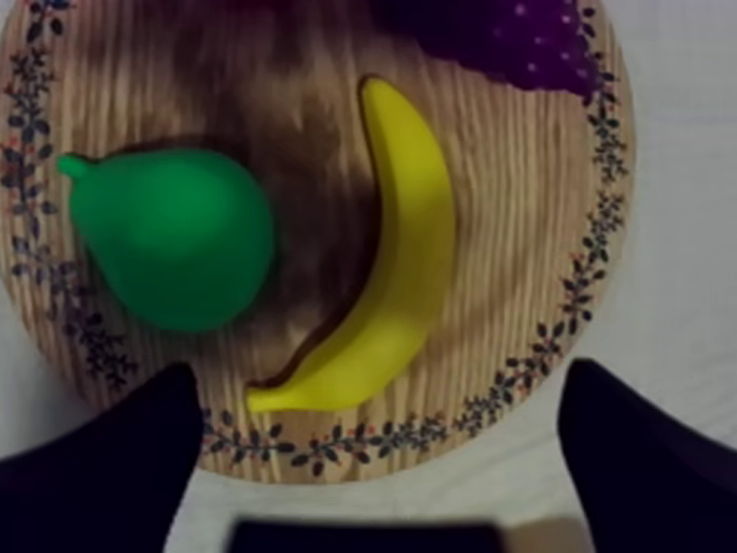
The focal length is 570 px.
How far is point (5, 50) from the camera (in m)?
0.17
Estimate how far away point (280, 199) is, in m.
0.23
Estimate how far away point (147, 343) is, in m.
0.22
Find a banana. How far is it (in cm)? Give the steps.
Position in the image: (409, 250)
Opposite edges: (322, 410), (429, 125)
Size in the image = √((429 − 322)² + (410 − 125)²) = 304 px
Real size ≈ 12.3 cm
Distance = focal length × real size ÷ size in the image = 570 × 12.3 ÷ 304 = 23.1 cm
